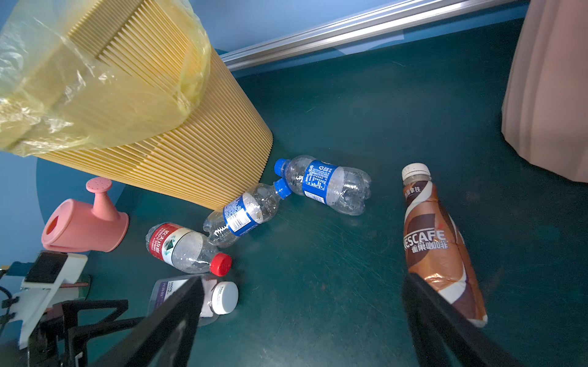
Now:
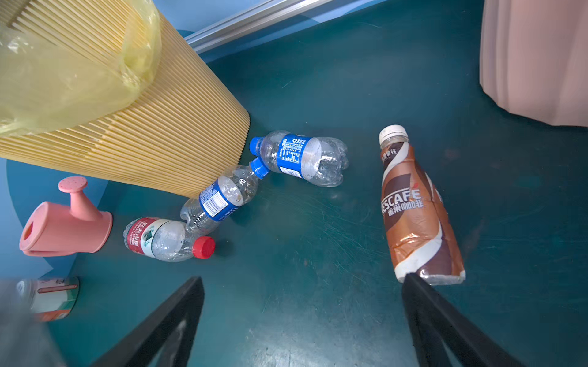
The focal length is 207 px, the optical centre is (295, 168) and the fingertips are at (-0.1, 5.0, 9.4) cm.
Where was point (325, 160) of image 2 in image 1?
[349, 189]
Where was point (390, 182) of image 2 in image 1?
[414, 219]
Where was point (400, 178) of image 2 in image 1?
[424, 217]
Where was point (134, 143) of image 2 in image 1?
[175, 159]
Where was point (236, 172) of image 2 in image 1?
[260, 191]
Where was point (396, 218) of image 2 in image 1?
[420, 256]
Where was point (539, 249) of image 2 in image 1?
[559, 301]
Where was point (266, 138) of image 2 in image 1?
[292, 162]
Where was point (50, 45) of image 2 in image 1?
[127, 75]
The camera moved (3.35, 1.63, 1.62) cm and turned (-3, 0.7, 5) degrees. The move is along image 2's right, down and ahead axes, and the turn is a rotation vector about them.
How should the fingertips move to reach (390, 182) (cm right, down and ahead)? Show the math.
Same point in image 1: (414, 219)
Lens distortion: small
Corrected for the turn = (414, 219) rotated by (3, -0.7, -5) degrees = (413, 197)
Parallax in x = 413 - 390 = 23 px
Pixels from centre = 413 - 295 = 118 px
Depth = (focal length * move right - pixels from centre * move ahead) / parallax = (207 * 3.35 - 118 * 1.62) / 23 = (693.45 - 191.16) / 23 = 502.29 / 23 = 21.8 cm
Right of the camera = (x - centre x) * depth / focal length = (390 - 295) * 21.8 / 207 = 10.0 cm
Down from the camera = (y - centre y) * depth / focal length = (182 - 168) * 21.8 / 207 = 1.5 cm
From the fingertips = (right, down, depth) - fingertips = (10.0, 1.5, 21.8) - (-0.1, 5.0, 9.4) = (10.1, -3.5, 12.4) cm
If I closed now, would that point be between the fingertips? no
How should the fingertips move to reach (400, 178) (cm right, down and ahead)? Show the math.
Same point in image 1: (424, 217)
Lens distortion: small
Corrected for the turn = (424, 217) rotated by (3, -0.7, -5) degrees = (423, 194)
Parallax in x = 423 - 400 = 23 px
Pixels from centre = 423 - 295 = 128 px
Depth = (focal length * move right - pixels from centre * move ahead) / parallax = (207 * 3.35 - 128 * 1.62) / 23 = (693.45 - 207.36) / 23 = 486.09 / 23 = 21.1 cm
Right of the camera = (x - centre x) * depth / focal length = (400 - 295) * 21.1 / 207 = 10.7 cm
Down from the camera = (y - centre y) * depth / focal length = (178 - 168) * 21.1 / 207 = 1.0 cm
From the fingertips = (right, down, depth) - fingertips = (10.7, 1.0, 21.1) - (-0.1, 5.0, 9.4) = (10.8, -4.0, 11.7) cm
If I closed now, would that point be between the fingertips? no
